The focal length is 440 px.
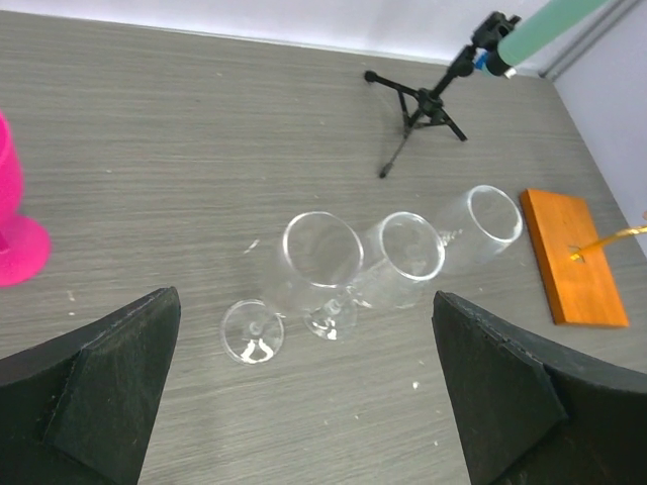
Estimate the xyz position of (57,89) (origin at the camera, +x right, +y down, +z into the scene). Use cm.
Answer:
(-30.6, -17.6, 49.0)

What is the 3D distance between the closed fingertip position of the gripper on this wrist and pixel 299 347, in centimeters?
32.6

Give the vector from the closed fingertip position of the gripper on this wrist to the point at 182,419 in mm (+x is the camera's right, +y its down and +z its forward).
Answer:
(-121, 143, 243)

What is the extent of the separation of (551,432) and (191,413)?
380 mm

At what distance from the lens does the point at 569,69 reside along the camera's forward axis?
0.890m

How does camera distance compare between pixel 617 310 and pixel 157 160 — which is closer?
pixel 157 160

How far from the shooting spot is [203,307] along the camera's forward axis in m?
0.443

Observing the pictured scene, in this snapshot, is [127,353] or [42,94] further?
[42,94]

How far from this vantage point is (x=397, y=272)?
32.8 centimetres

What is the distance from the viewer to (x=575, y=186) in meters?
0.762

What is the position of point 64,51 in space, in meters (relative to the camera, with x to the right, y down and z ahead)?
(-0.313, -0.231, 0.514)

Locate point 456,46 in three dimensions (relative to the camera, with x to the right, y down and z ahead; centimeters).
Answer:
(23.8, -35.1, 78.7)

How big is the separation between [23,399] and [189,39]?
62.2 cm

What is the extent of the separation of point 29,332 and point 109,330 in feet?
1.164

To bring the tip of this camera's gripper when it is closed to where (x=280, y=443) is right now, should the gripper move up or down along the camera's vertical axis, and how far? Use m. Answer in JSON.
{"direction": "down", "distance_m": 0.173}

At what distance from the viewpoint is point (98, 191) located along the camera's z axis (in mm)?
456

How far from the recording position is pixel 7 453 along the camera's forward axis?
64 millimetres

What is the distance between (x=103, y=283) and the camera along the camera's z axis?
41.8 centimetres

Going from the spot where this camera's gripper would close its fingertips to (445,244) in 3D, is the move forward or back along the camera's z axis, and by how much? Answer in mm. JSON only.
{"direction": "forward", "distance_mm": 265}

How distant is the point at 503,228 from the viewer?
401 millimetres

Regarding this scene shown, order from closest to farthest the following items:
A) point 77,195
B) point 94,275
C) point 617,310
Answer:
point 94,275 < point 77,195 < point 617,310

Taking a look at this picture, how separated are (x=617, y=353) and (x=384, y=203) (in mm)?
398

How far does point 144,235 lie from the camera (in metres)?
0.453

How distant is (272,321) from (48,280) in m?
0.219

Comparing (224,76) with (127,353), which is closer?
(127,353)

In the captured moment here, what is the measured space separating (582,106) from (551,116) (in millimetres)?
99

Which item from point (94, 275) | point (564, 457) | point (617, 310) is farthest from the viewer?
point (617, 310)
